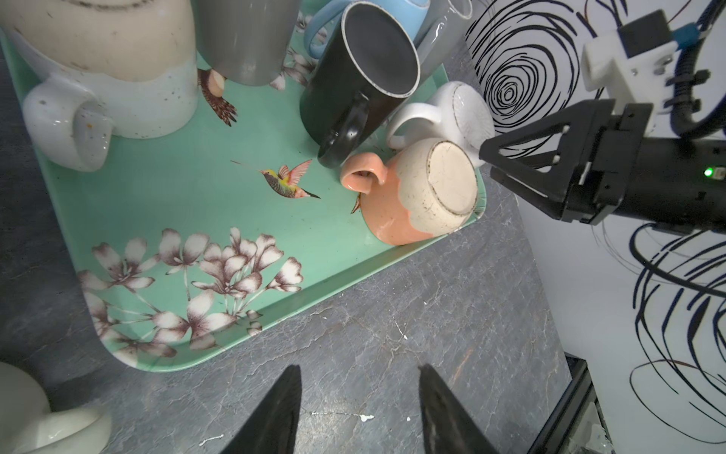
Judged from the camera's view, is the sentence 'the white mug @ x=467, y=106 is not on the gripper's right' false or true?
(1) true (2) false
(2) false
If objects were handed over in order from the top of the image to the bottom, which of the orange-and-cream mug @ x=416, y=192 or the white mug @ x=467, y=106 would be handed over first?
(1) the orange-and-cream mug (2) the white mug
(2) the white mug
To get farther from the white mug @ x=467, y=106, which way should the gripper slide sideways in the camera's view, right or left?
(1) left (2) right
(1) left
